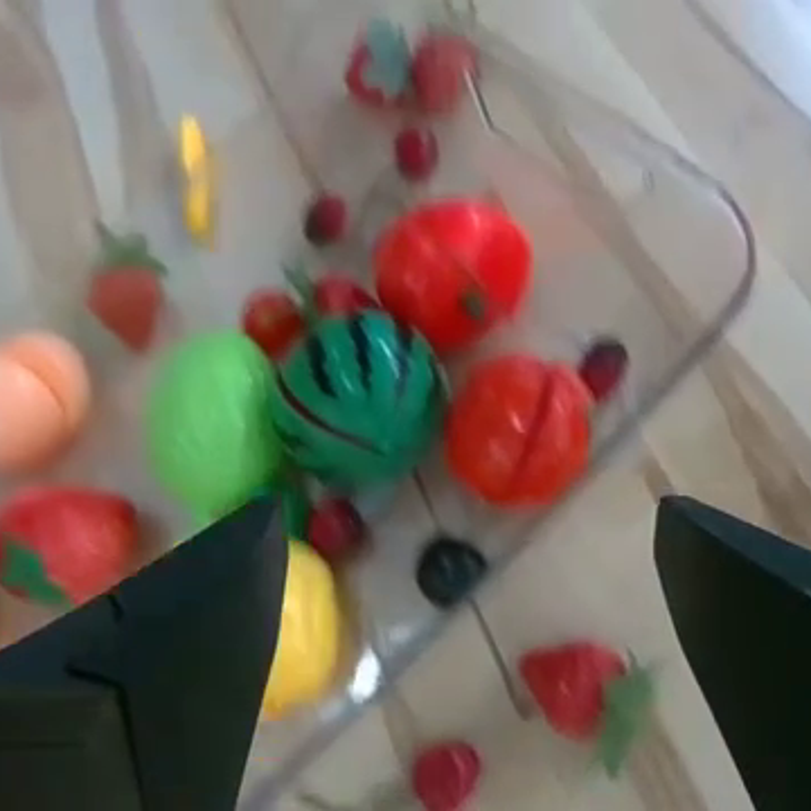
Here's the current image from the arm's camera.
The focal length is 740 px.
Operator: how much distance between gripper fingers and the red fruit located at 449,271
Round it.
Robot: 0.17 m
